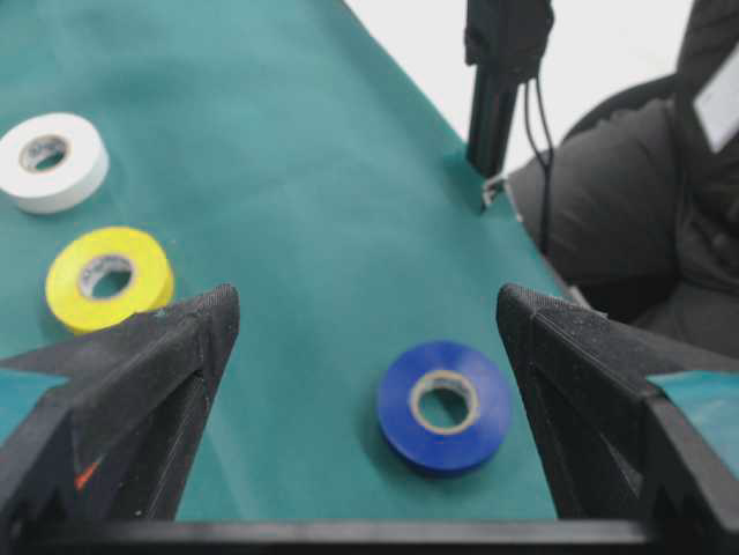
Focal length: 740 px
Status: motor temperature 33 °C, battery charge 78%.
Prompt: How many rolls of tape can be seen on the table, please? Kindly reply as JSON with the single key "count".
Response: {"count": 3}

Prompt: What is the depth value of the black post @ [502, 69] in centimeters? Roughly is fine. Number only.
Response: 40

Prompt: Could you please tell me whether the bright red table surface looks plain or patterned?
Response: The table surface is actually teal green rather than red, and it looks plain.

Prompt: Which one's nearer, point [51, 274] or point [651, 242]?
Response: point [51, 274]

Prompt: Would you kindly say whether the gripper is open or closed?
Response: It is open.

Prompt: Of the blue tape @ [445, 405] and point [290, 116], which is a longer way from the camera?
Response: point [290, 116]

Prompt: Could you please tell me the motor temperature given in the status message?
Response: The motor temperature is 33 °C.

